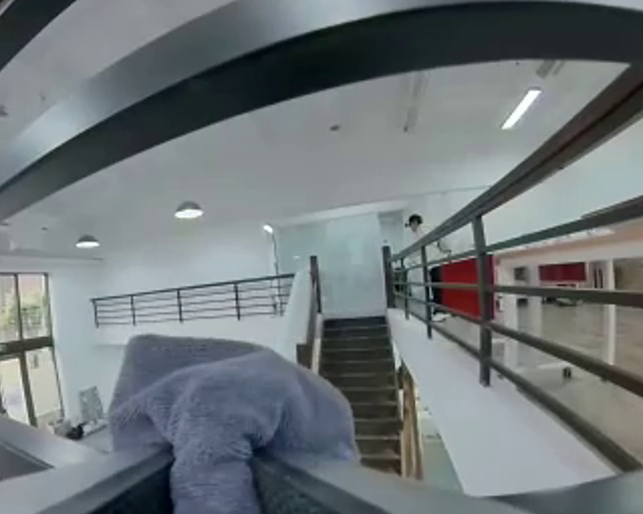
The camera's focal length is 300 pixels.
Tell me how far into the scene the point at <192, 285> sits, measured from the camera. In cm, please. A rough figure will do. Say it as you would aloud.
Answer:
Six hundred seventy-nine centimetres.
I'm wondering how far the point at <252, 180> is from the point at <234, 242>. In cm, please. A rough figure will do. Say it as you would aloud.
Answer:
One hundred forty-six centimetres.
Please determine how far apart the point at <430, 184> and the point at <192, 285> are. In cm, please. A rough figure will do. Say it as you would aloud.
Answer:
Five hundred fifty-seven centimetres.
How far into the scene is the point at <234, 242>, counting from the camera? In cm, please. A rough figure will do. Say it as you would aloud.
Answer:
Six hundred seventy-nine centimetres.
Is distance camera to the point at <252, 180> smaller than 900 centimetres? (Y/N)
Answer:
Y.
